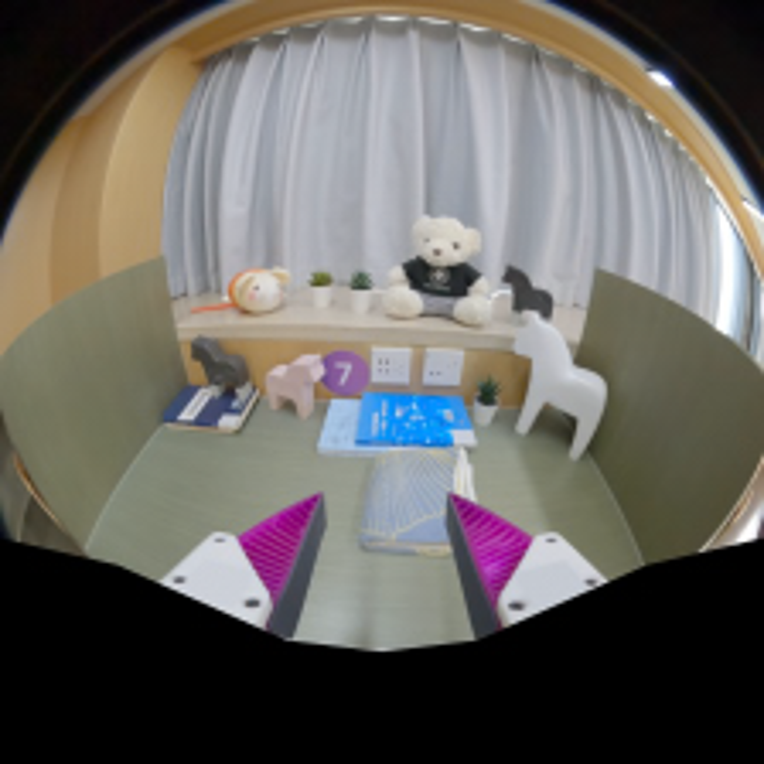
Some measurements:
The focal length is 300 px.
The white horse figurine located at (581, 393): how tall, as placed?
~24.3cm

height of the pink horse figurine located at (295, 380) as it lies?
~14.6cm

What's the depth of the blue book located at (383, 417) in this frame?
~63.3cm

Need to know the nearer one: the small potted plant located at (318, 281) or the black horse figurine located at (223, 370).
the black horse figurine

